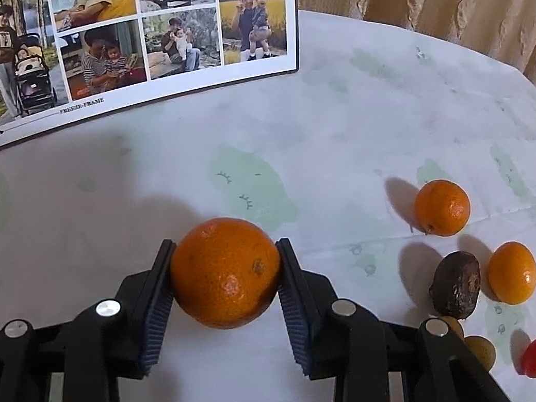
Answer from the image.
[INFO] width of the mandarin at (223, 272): 3.8 cm.
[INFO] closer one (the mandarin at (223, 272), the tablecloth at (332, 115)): The mandarin.
